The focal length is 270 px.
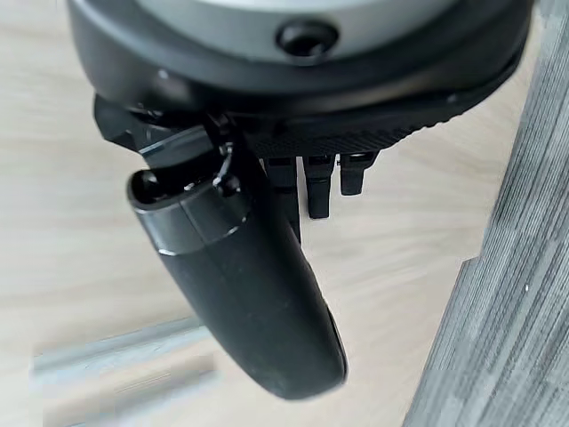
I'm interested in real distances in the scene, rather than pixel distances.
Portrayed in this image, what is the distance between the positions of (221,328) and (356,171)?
0.440ft

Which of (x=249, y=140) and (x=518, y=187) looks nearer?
(x=249, y=140)

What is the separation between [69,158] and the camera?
0.386 ft

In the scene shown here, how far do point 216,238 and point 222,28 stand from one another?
3.7 centimetres

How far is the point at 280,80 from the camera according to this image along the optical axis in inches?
1.85

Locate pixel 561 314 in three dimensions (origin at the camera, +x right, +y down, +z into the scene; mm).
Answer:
(520, 171, 495)

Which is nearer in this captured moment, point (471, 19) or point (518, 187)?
point (471, 19)

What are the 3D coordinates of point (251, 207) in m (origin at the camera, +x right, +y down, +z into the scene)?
(-0.007, -0.003, 0.060)

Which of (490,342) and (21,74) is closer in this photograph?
(21,74)

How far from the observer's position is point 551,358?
0.508m

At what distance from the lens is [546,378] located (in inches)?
20.25

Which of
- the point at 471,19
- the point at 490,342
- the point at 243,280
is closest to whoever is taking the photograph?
the point at 471,19

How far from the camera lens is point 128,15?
4.1cm

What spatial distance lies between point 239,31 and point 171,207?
0.109 feet

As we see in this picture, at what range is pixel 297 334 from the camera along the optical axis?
0.236 feet

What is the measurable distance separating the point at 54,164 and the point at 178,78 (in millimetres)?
104

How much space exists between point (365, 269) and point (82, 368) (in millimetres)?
249

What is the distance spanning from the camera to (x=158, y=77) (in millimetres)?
47

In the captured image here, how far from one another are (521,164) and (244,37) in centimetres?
68.1

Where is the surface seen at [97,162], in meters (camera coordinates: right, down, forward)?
(-0.085, -0.028, 0.124)

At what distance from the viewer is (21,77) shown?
0.101 m

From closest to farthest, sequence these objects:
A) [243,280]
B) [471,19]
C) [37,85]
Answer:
1. [471,19]
2. [243,280]
3. [37,85]

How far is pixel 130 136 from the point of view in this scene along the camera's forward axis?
0.061 meters
